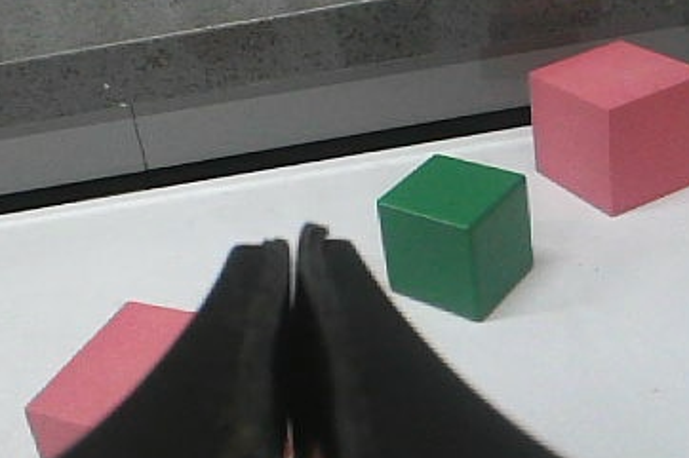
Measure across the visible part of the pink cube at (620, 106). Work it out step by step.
Real span ≈ 8.9 cm
Edges: (615, 43), (629, 208)
Apparent span = √((629 - 615)² + (208 - 43)²) = 166 px
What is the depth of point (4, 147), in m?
0.55
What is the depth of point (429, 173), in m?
0.43
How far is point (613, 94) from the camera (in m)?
0.45
